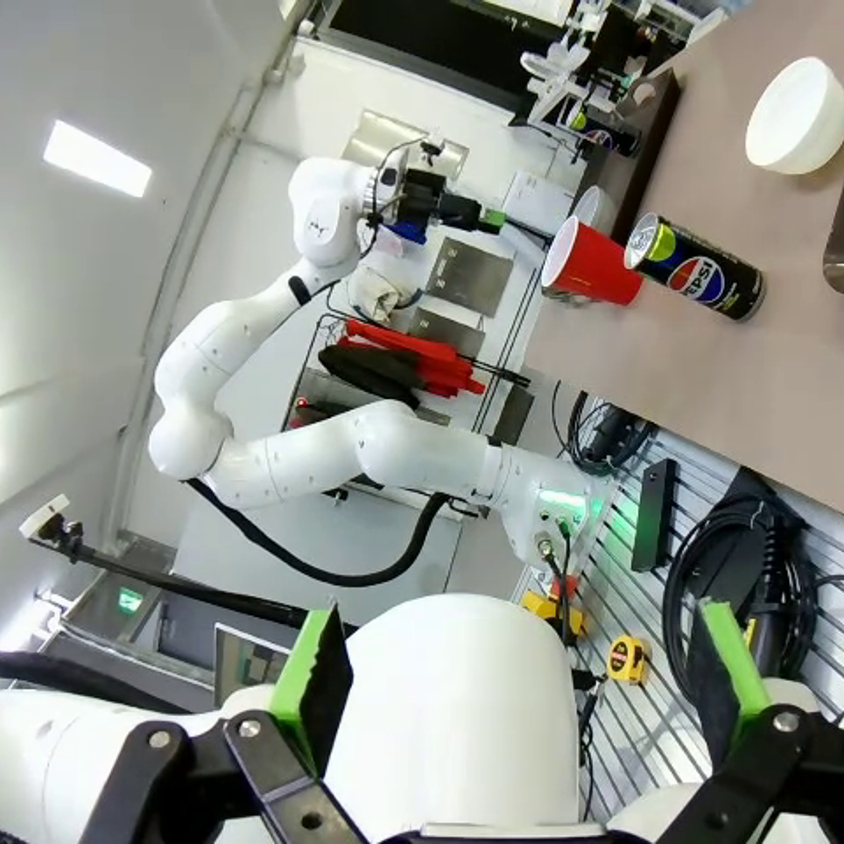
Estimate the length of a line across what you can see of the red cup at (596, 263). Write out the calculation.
True size ~ 8.5 cm
Edge pixels: (580, 297), (609, 238)
Apparent size = sqrt((609 - 580)**2 + (297 - 238)**2) = 66 px
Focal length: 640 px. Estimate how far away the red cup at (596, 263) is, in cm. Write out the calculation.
Depth = focal length * true size / apparent size = 640 * 8.5 / 66 = 82.4 cm
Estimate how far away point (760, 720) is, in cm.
9.1
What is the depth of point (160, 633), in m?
4.902
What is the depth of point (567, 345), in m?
0.998
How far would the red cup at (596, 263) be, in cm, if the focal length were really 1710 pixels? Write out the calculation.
Depth = focal length * true size / apparent size = 1710 * 8.5 / 66 = 220.2 cm
